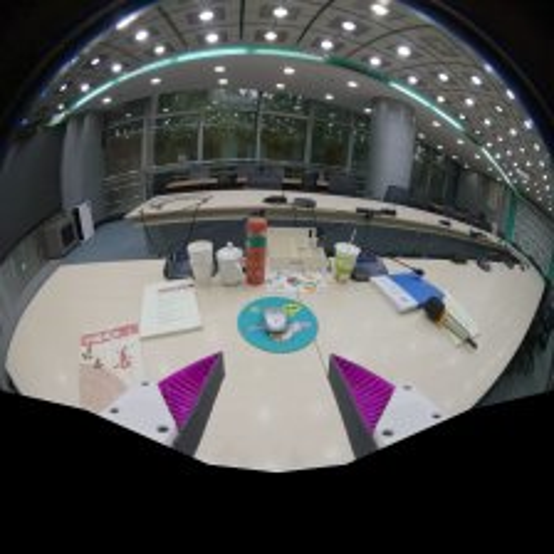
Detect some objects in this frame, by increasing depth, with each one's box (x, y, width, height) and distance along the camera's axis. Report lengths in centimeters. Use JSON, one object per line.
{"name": "computer mouse", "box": [265, 309, 22, 25], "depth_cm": 55.1}
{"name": "black microphone", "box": [425, 297, 52, 52], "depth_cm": 57.2}
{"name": "round teal mouse pad", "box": [237, 297, 82, 57], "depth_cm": 57.7}
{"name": "white notebook", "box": [141, 279, 59, 60], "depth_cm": 58.1}
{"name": "white ceramic mug", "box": [215, 242, 30, 42], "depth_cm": 66.3}
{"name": "red thermos bottle", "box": [245, 218, 22, 66], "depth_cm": 66.7}
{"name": "white paper cup", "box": [334, 242, 27, 40], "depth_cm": 70.8}
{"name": "sticker sheet", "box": [267, 270, 59, 22], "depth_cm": 77.4}
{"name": "beige box", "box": [267, 228, 59, 42], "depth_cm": 85.4}

